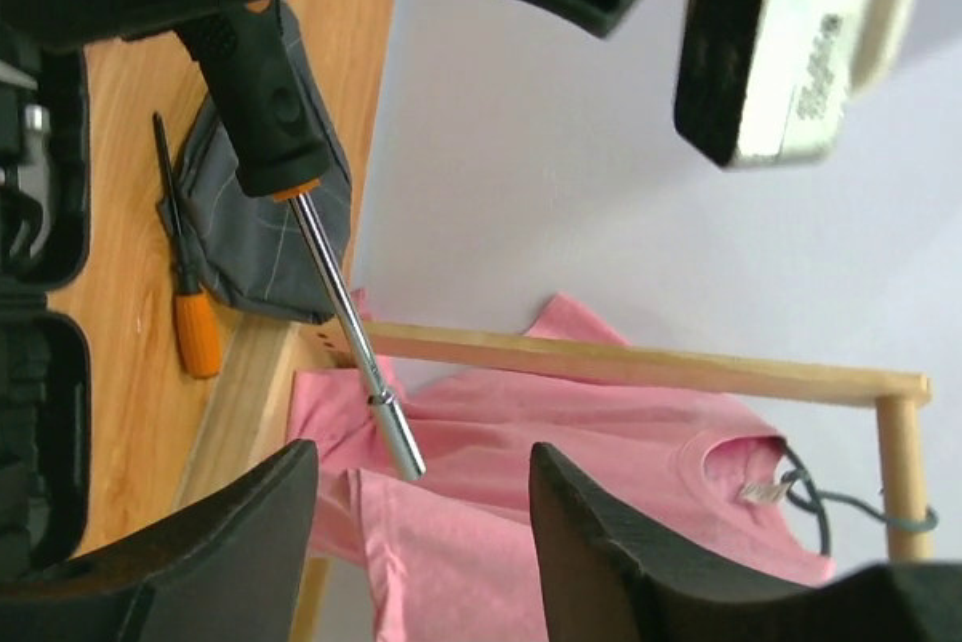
the black tool case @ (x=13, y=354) lateral position vs fingertips (cm; count right as positive) = -21.9
required lateral move for the screwdriver @ (x=194, y=317) = left
the hammer lateral displacement relative to the gripper (cm; count right as positive) = -19.7
